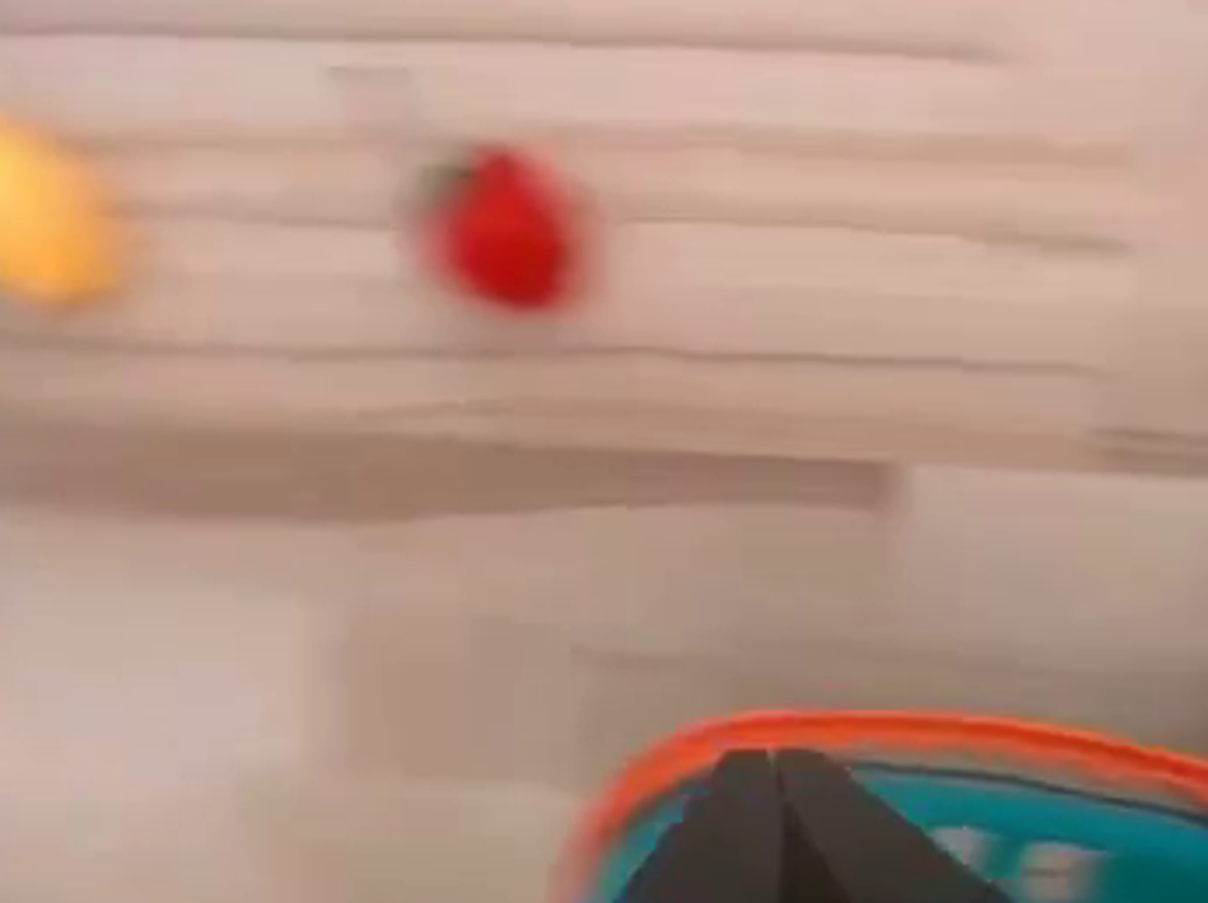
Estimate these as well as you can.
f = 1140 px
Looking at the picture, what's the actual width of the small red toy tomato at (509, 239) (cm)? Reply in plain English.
Side to side, the width of the small red toy tomato at (509, 239) is about 3.9 centimeters.

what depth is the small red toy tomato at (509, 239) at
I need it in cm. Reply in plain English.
Along the camera's viewing axis, the small red toy tomato at (509, 239) is 29.0 centimeters out.

